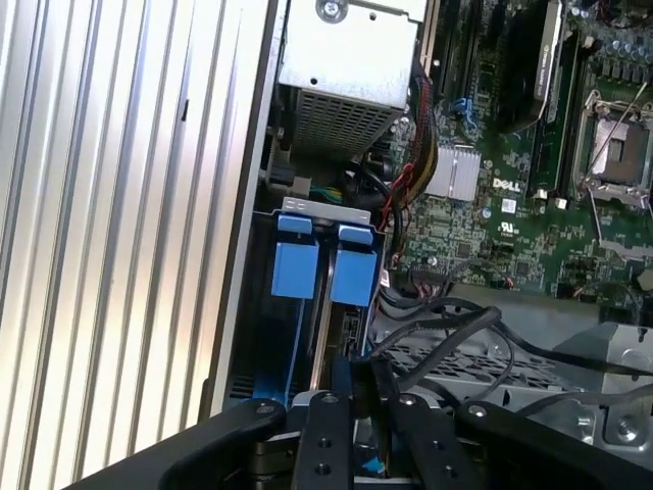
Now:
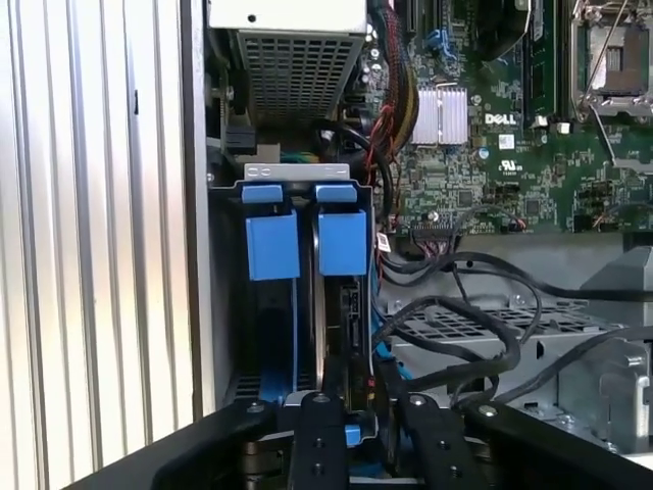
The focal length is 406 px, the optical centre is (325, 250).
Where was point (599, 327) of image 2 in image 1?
[562, 387]
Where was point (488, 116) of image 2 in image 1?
[496, 181]
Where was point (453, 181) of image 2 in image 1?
[455, 232]
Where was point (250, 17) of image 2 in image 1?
[312, 80]
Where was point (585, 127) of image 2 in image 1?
[580, 205]
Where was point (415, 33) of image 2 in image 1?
[444, 97]
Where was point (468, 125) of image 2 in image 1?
[477, 185]
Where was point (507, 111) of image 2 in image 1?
[514, 179]
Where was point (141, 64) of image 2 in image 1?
[196, 79]
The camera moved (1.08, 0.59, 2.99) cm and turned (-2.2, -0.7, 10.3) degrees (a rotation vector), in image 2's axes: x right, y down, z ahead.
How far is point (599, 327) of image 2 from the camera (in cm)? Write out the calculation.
Same point in image 1: (562, 387)
Lens distortion: small
Corrected for the turn = (562, 387) rotated by (2.2, 0.7, -10.3) degrees = (586, 326)
Parallax in x = 586 - 599 = -13 px
Pixels from centre = 586 - 325 = 261 px
Depth = (focal length · move right - pixels from centre · move ahead) / parallax = (406 · 1.08 - 261 · 2.99) / (-13) = (438.48 - 780.39) / (-13) = -341.91 / (-13) = 26.3 cm
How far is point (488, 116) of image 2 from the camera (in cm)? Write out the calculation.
Same point in image 1: (496, 181)
Lens distortion: small
Corrected for the turn = (496, 181) rotated by (2.2, 0.7, -10.3) degrees = (487, 134)
Parallax in y = 134 - 116 = 18 px
Pixels from centre = 134 - 250 = -116 px
Depth = (focal length · move down - pixels from centre · move ahead) / parallax = (406 · 0.59 - (-116) · 2.99) / 18 = (239.54 - (-346.84)) / 18 = 586.38 / 18 = 32.6 cm
